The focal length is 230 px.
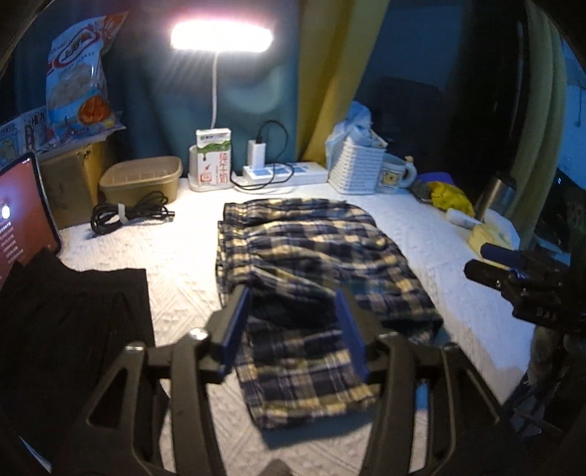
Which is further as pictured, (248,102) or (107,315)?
(248,102)

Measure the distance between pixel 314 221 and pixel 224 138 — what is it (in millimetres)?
233

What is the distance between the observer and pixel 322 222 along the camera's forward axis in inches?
12.12

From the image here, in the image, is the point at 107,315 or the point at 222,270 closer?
the point at 107,315

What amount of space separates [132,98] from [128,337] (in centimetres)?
45.1

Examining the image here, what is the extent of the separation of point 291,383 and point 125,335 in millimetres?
166

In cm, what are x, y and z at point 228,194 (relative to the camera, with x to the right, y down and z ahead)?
(-12.1, -8.2, 42.1)

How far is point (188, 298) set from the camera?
233 millimetres

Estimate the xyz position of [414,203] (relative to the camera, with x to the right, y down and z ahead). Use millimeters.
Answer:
(308, -84, 499)

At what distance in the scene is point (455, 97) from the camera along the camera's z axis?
2.383ft

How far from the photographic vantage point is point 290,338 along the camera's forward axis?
0.664 feet

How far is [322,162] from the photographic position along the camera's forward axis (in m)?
0.54

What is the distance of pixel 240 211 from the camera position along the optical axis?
0.950ft

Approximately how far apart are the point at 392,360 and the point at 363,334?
1.7 cm

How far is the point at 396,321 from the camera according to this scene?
21.3cm

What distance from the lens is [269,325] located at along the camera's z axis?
211 millimetres

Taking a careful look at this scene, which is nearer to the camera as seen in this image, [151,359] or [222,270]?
[151,359]

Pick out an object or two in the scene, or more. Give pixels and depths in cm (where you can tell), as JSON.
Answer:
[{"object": "power strip", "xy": [286, 171], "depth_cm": 47.5}, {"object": "milk carton", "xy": [214, 157], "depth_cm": 39.0}, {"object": "coiled cable", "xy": [128, 216]}, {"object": "lamp", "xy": [221, 35]}, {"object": "pants", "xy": [311, 278], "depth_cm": 22.4}, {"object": "tan tub", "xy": [143, 179], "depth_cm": 31.7}]
